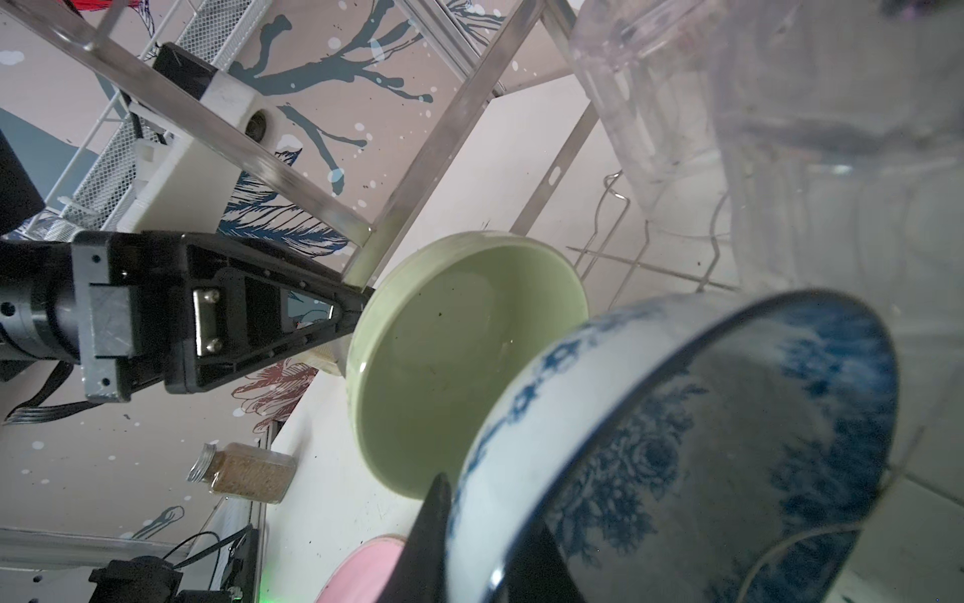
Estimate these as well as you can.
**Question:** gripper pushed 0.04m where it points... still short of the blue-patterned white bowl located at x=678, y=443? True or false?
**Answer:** false

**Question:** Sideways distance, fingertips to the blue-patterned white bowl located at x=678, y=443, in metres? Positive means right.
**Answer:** 0.069

